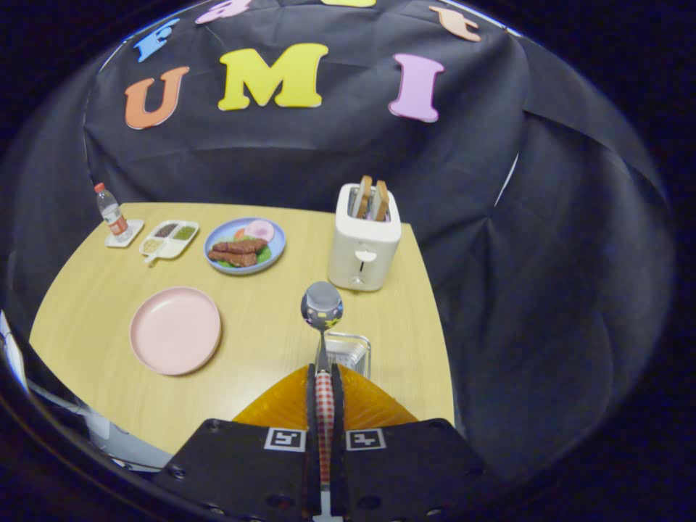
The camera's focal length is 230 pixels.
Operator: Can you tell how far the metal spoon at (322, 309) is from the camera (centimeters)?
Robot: 18.3
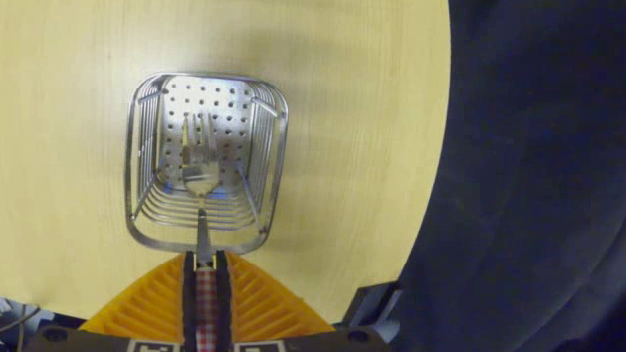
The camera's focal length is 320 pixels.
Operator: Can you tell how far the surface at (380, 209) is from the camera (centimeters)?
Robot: 31.4
